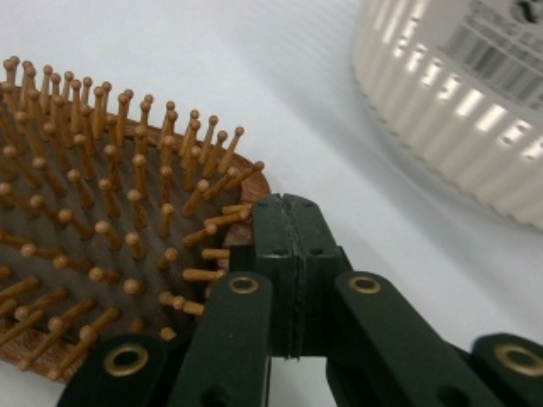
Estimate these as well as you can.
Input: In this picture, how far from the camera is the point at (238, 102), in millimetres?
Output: 158
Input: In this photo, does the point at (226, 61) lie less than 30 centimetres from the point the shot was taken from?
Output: Yes
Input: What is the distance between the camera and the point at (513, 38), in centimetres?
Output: 9.9
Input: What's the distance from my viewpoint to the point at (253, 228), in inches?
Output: 3.3
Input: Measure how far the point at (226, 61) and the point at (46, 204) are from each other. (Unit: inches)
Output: 4.4
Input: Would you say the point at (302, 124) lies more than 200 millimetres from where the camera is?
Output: No
